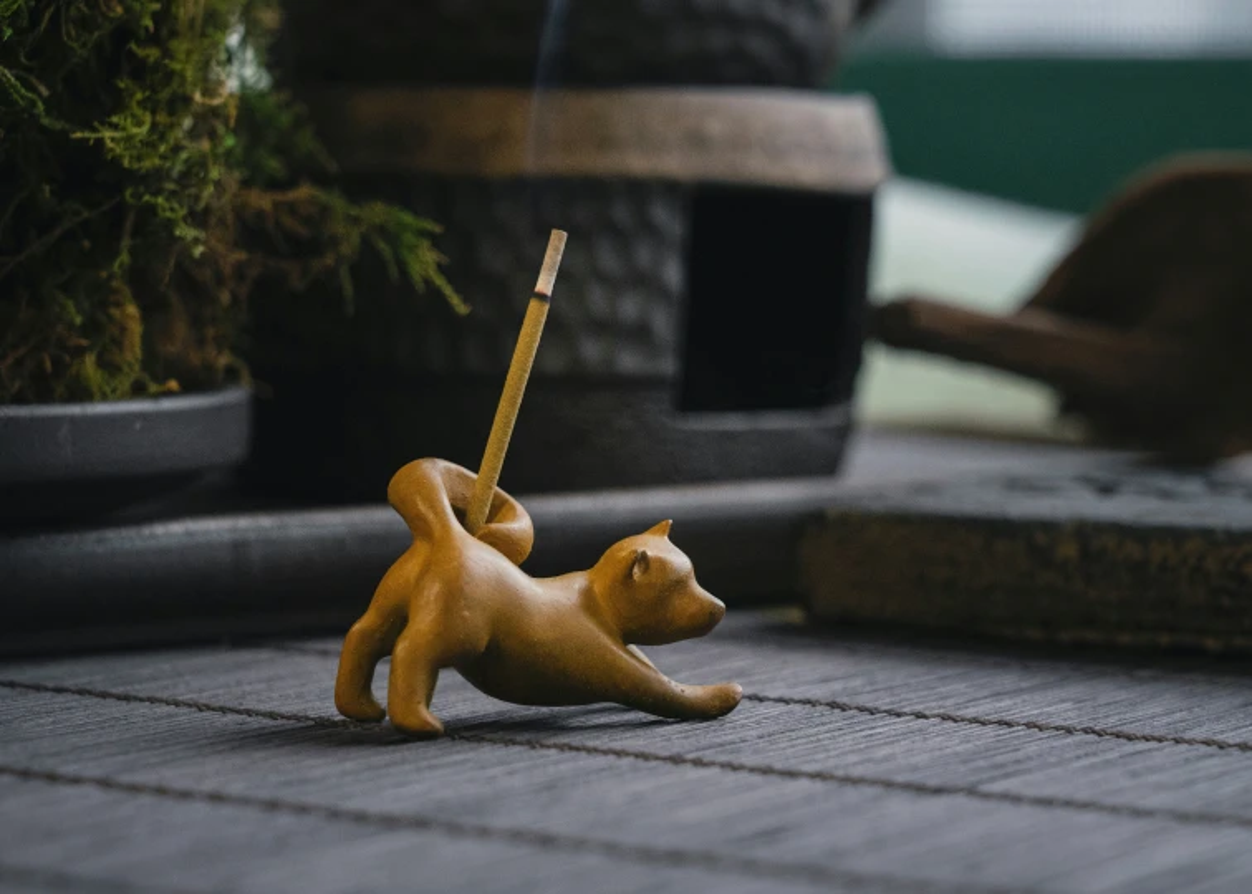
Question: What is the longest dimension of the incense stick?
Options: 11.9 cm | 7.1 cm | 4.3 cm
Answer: 4.3 cm

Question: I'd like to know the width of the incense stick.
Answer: 0.3 cm

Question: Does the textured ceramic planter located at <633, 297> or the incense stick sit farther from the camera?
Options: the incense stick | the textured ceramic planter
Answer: the textured ceramic planter

